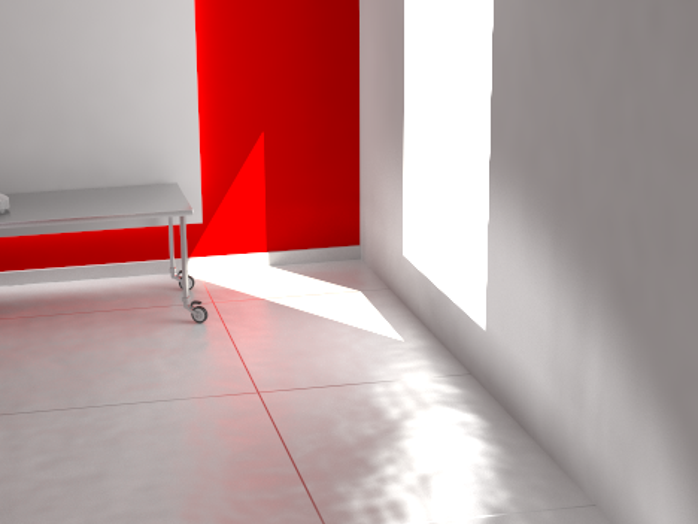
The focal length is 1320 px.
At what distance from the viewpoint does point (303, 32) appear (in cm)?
843

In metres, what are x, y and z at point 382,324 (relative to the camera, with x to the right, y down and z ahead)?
(0.19, 0.36, 7.64)

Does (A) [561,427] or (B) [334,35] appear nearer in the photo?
(A) [561,427]

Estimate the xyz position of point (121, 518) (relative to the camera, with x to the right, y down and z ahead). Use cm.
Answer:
(-92, 104, 532)

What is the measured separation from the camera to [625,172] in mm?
5006

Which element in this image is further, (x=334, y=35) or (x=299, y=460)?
(x=334, y=35)

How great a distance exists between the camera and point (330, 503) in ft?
18.0

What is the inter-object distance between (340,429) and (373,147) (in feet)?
8.75

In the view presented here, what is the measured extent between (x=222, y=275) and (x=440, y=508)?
3464mm

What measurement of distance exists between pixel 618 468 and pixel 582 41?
166cm

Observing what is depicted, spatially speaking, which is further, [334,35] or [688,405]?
[334,35]

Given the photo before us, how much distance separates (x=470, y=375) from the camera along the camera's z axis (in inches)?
271

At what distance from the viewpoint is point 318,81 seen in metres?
8.54

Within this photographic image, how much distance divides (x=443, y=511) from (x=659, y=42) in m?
2.03

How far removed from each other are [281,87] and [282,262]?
116cm

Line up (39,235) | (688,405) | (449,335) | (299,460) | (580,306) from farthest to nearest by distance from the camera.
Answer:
(39,235), (449,335), (299,460), (580,306), (688,405)

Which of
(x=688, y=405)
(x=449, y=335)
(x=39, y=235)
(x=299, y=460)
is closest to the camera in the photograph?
(x=688, y=405)

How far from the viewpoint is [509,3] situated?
19.6ft

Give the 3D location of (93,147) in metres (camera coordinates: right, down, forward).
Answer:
(-1.57, -0.71, 8.00)

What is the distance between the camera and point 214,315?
7.79 metres

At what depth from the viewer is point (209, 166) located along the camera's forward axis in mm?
8516

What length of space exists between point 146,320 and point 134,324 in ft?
0.33

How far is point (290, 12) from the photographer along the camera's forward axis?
330 inches
